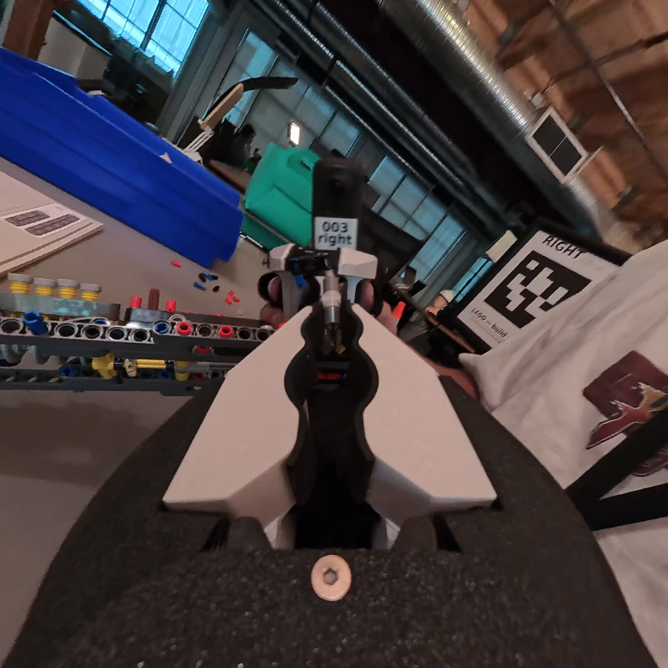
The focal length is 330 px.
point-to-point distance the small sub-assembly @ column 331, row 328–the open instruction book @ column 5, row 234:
12 inches
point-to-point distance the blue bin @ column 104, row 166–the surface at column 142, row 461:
19 inches
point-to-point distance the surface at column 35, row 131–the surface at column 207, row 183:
10 inches
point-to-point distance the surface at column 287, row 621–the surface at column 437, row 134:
236 inches
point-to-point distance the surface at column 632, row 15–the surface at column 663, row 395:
159 inches
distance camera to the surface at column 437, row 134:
197 inches
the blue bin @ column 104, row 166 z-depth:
16 inches
